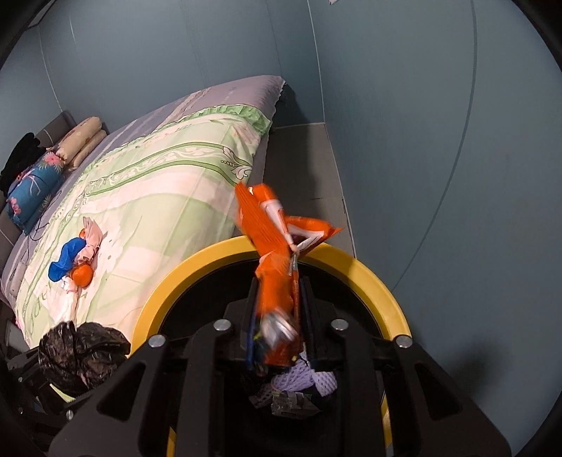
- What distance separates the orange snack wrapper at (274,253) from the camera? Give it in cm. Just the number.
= 12.8
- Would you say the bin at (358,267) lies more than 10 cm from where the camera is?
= Yes.
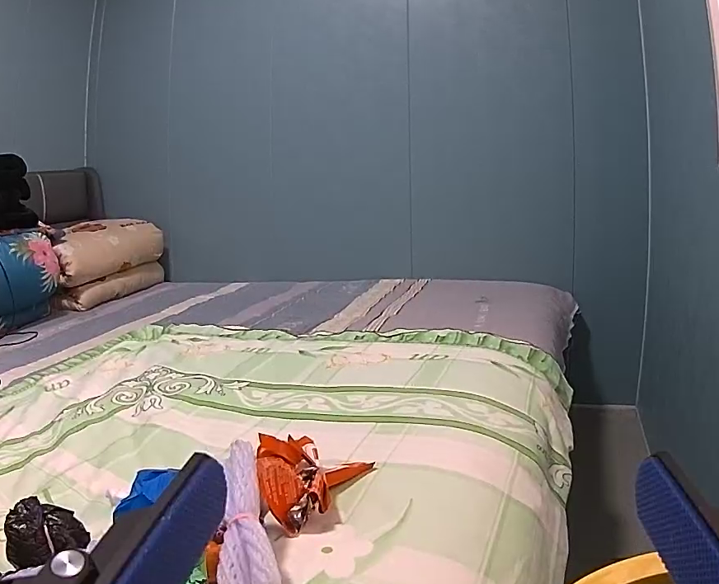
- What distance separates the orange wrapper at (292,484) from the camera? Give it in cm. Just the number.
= 42.3
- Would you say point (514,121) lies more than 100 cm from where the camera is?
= Yes.
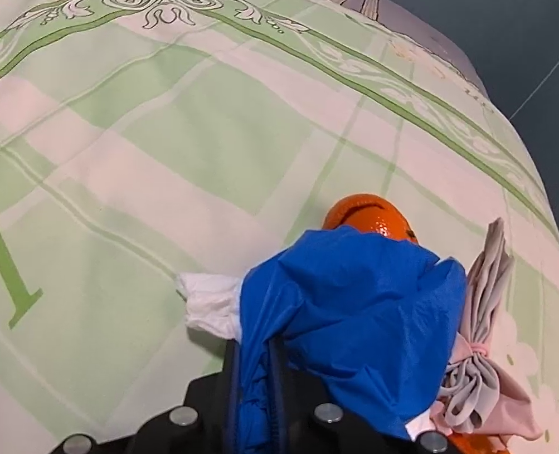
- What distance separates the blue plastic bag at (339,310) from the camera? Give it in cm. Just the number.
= 11.1
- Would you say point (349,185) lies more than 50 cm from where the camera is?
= No.
